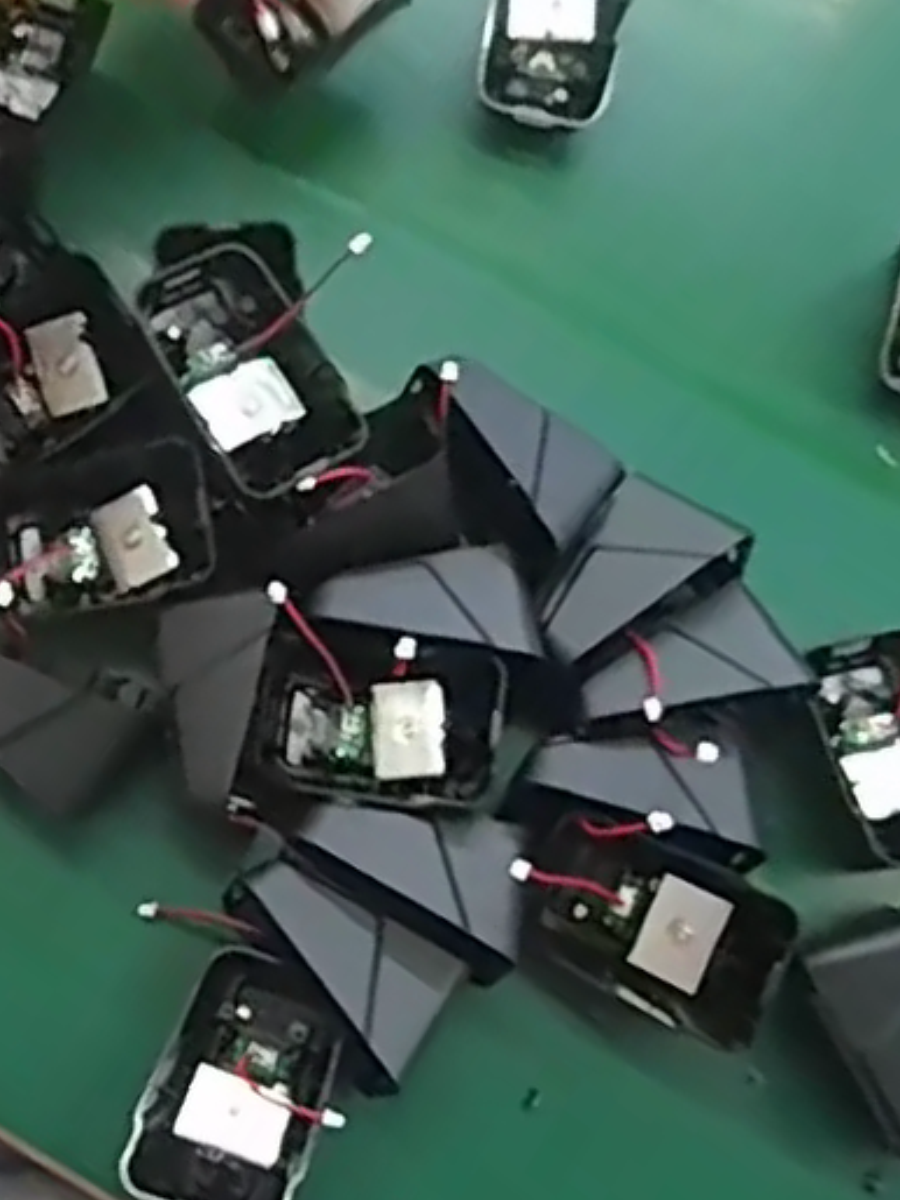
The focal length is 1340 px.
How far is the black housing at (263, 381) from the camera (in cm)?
38.5
